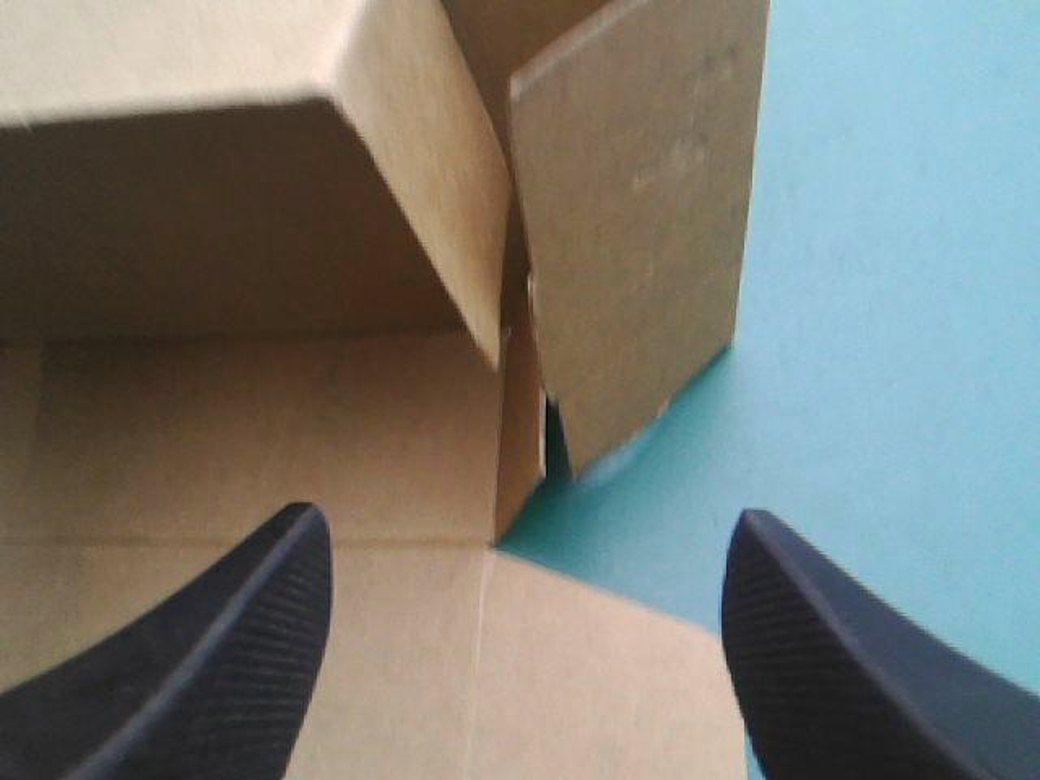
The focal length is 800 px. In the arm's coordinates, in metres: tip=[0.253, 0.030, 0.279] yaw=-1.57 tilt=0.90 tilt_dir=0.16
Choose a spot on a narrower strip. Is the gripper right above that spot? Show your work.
Narrower strip: at (634, 228)
Going straight down, the gripper lands at: (617, 715)
Offset right in the picture ≈ 0.019 m
Offset up in the picture ≈ 0.123 m
Picture right, in the arm's axes = (cos(yaw), sin(yaw)) = (cos(-1.57), sin(-1.57)) = (0.001, -1.000)
Picture up, in the arm's axes = (-sin(yaw), cos(yaw)) = (1.000, 0.001)
Move = offset right × picture right + offset up × picture up = 0.019 × (0.001, -1.000) + 0.123 × (1.000, 0.001) = (0.123, -0.019) m
Goal = tip + move = (0.253, 0.030) + (0.123, -0.019) = (0.376, 0.011) m
Distance to move = √(0.123² + (-0.019)²) = 0.124 m
Lined up (within 0.02 m)? 0.124 ≥ 0.02, so no
